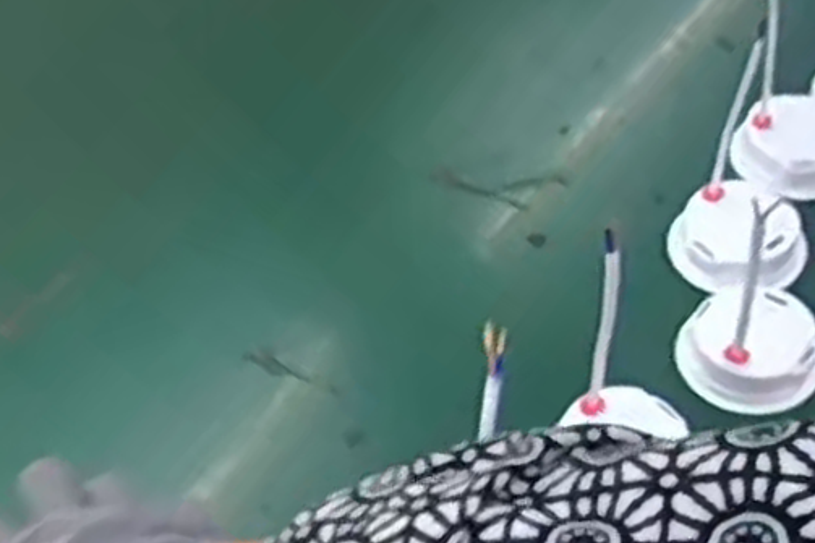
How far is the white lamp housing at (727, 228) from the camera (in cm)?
66.3
